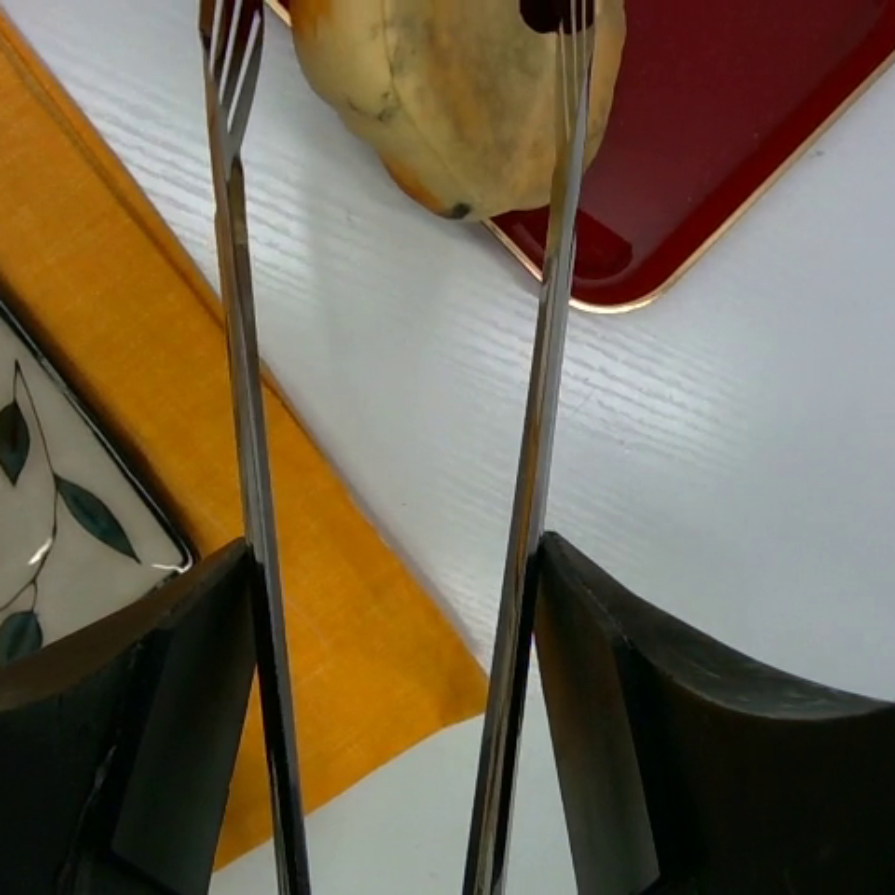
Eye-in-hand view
**Question:** Hit the red tray at 731,84 sideways toward the farthest side edge of the frame. Which way is that, right or left?
A: left B: right
**Answer:** A

**Question:** Suppose the red tray at 731,84 gets bumped leftward in the photo. Does that move it toward the centre?
A: yes B: no
**Answer:** A

**Question:** Pulling the plate at 43,536 to centre it in the picture: is the trailing edge its left or right side?
A: left B: right
**Answer:** A

**Question:** If you covered the right half of this photo with your hand, would most of the plate at 43,536 still be visible?
A: no B: yes
**Answer:** B

